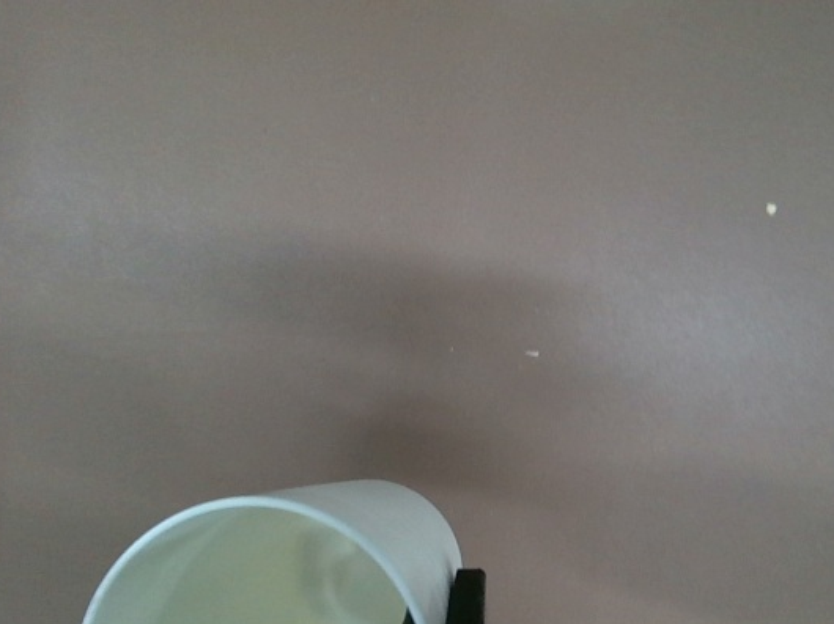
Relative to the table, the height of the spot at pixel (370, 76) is 0.0 centimetres.
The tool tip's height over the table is 13.6 centimetres.
